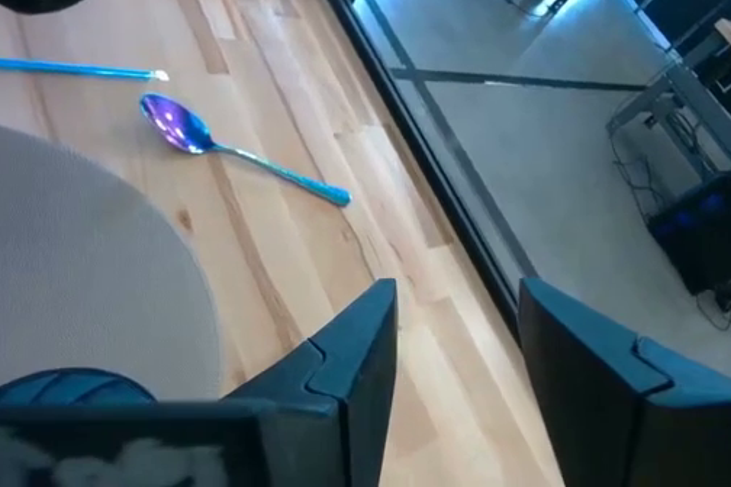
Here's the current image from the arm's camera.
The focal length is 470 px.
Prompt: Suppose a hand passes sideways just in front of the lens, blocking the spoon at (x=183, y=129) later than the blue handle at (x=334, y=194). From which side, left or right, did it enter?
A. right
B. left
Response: A.

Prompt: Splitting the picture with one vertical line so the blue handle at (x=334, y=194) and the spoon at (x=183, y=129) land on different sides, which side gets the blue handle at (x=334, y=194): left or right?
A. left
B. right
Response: B.

